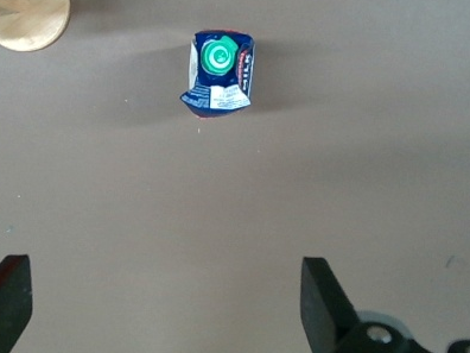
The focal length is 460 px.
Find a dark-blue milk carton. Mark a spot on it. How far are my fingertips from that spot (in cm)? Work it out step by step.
Where the fingertips would meet: pixel (165, 285), depth: about 16.4 cm
Dark-blue milk carton: pixel (221, 63), depth: about 43.0 cm
Ahead = object depth - fingertip depth = 43.0 - 16.4 = 26.6 cm
Right of the fingertips: about 3.5 cm
Down from the fingertips: about -10.6 cm
Total distance = sqrt(ahead^2 + right^2 + down^2) = sqrt(26.6^2 + 3.5^2 + (-10.6)^2) = 28.8 cm
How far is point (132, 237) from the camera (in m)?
0.655
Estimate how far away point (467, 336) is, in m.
0.652
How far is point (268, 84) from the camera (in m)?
0.623
